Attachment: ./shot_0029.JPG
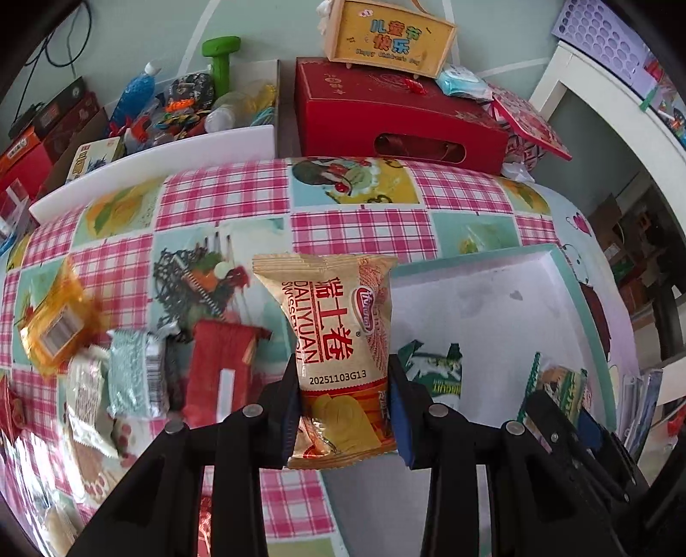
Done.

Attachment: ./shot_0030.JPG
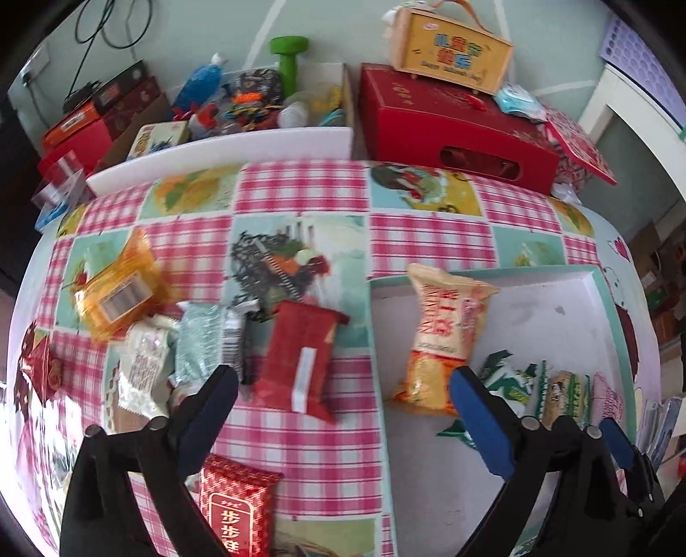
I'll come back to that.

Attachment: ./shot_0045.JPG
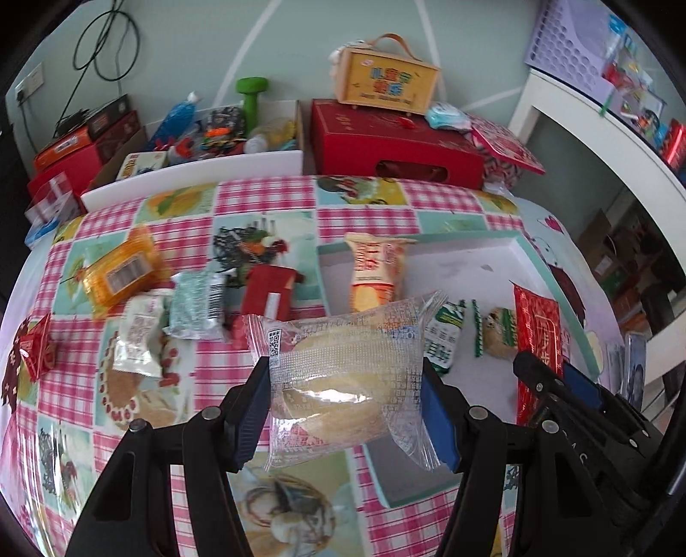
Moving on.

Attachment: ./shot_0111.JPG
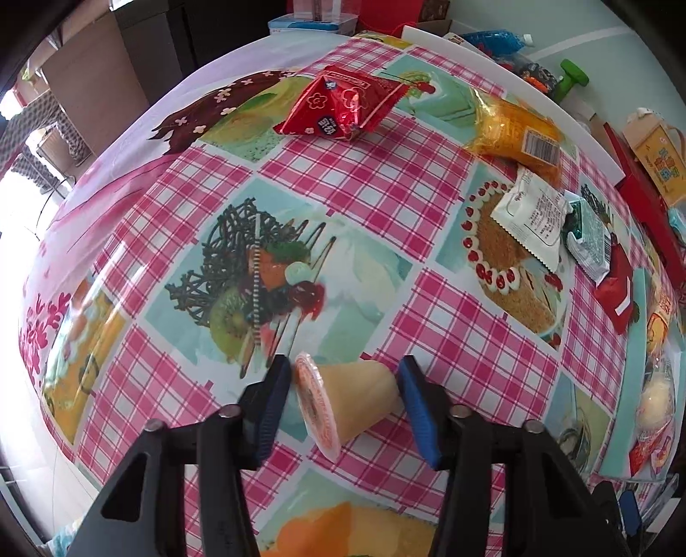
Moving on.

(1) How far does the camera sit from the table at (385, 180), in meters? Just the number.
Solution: 0.159
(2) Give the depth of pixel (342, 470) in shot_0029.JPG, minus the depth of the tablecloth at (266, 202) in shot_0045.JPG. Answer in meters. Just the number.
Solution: -0.153
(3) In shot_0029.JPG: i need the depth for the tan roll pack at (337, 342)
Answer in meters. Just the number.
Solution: 0.092
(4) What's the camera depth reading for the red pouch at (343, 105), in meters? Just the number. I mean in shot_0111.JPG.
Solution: 0.130
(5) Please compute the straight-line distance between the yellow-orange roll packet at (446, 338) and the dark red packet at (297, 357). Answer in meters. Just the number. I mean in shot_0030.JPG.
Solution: 0.092
